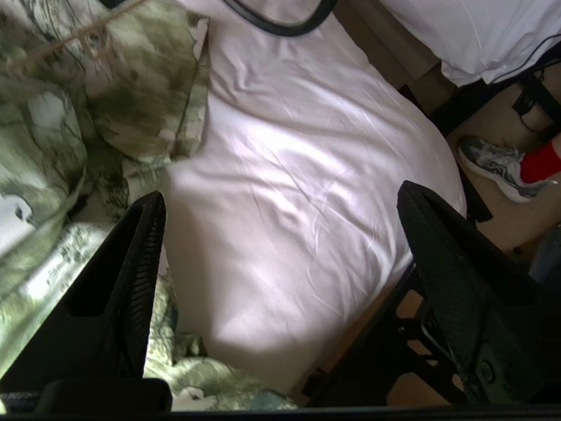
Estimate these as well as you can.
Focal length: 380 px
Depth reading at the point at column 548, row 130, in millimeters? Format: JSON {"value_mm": 1387}
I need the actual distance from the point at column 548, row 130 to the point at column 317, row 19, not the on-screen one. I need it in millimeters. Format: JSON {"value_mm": 1294}
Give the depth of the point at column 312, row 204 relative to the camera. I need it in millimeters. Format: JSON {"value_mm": 378}
